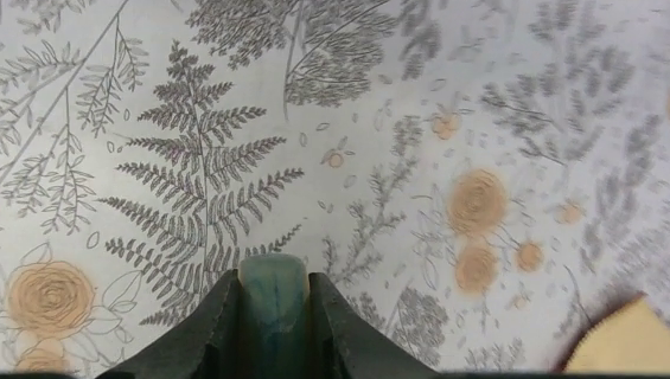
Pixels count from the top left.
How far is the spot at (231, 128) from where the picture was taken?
253 millimeters.

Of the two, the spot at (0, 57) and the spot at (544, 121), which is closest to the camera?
The spot at (0, 57).

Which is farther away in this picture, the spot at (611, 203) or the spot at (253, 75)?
The spot at (611, 203).

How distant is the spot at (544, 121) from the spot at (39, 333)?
302 millimeters.

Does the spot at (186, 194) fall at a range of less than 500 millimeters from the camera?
Yes.

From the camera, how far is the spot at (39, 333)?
234 millimeters.

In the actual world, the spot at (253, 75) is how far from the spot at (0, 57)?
113 millimeters.

